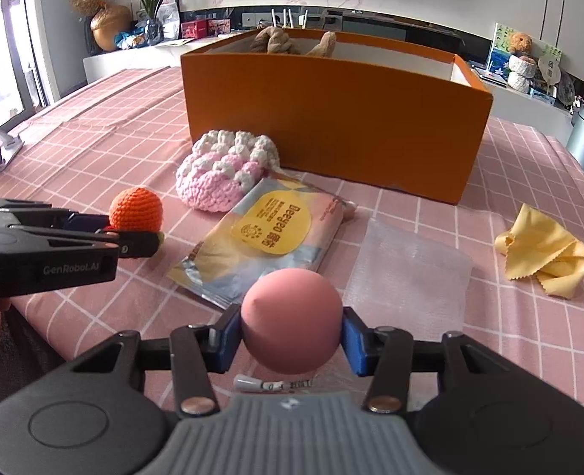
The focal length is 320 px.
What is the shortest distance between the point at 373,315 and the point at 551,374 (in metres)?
0.148

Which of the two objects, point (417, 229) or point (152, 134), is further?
point (152, 134)

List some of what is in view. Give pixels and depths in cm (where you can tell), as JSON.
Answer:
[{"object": "yellow cloth", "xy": [546, 256], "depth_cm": 20.8}, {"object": "clear plastic bag", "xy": [412, 275]}, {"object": "wipes pack", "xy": [272, 233], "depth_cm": 22.3}, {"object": "pink ball", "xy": [292, 322], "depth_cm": 11.9}]

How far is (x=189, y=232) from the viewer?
0.255m

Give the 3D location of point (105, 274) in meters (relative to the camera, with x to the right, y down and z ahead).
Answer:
(-0.092, 0.018, 0.138)

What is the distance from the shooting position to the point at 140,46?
163.7cm

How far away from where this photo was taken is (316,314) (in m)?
0.121

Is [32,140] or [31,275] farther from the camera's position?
[32,140]

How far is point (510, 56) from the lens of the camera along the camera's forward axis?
109.1 cm

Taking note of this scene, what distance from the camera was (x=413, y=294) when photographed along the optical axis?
20.5 centimetres

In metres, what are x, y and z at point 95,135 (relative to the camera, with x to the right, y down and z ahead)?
(-0.305, -0.158, 0.407)

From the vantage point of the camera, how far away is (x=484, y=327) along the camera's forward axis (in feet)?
0.618

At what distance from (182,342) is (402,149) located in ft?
0.815

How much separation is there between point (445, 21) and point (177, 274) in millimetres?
1682

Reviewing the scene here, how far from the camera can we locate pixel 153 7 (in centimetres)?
146.2

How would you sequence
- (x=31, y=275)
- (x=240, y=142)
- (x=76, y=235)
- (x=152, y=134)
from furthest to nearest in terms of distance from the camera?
(x=152, y=134), (x=240, y=142), (x=76, y=235), (x=31, y=275)

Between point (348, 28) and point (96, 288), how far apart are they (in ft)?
5.620

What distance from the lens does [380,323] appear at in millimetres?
189
